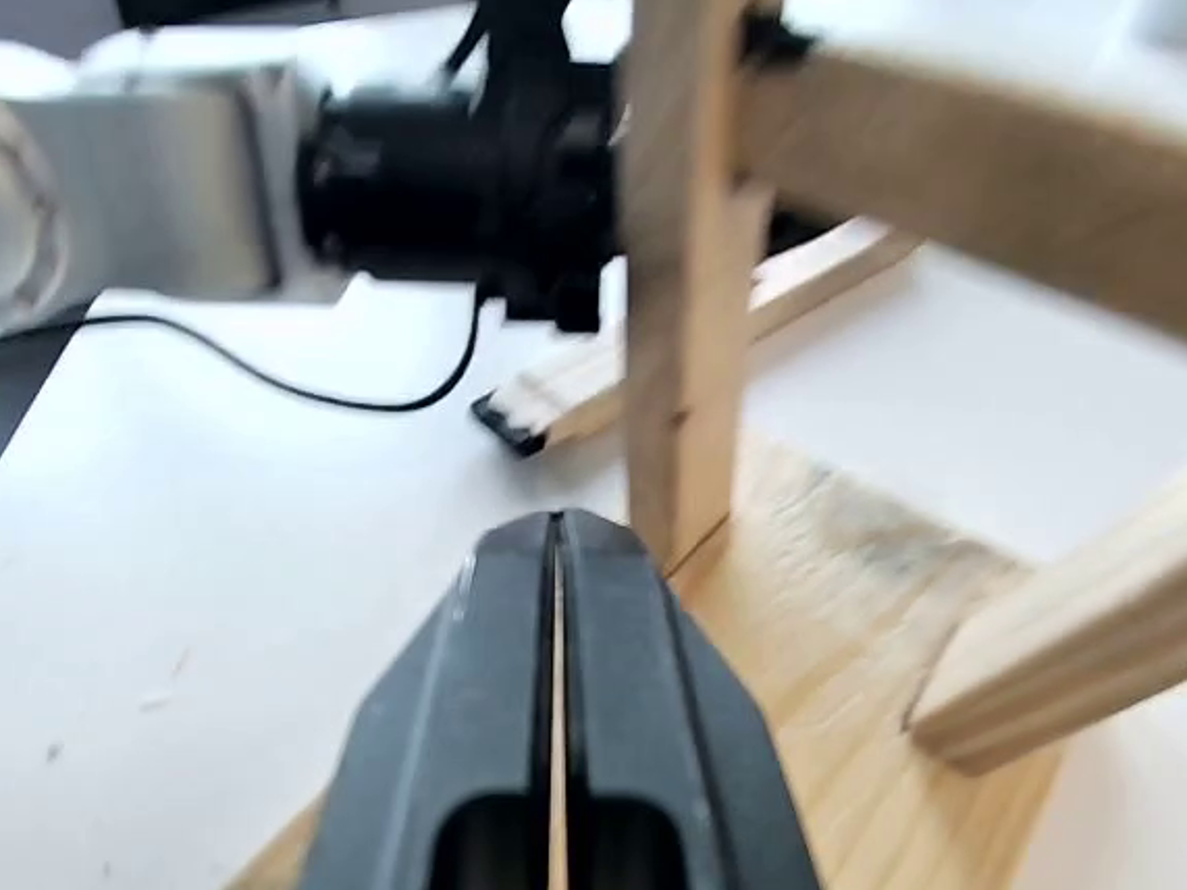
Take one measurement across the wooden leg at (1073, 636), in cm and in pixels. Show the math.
Real size: about 3.4 cm
Edge pixels: (1035, 576), (1120, 710)
Size in pixels = sqrt((1120 - 1035)^2 + (710 - 576)^2) = 159 px
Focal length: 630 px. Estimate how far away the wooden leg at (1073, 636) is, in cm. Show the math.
Distance from the camera = focal length * real size / size in pixels = 630 * 3.4 / 159 = 13.5 cm
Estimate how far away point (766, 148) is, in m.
0.134
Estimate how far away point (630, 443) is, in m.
0.191
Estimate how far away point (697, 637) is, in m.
0.068
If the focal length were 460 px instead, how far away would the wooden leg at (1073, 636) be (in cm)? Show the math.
Distance from the camera = focal length * real size / size in pixels = 460 * 3.4 / 159 = 9.8 cm
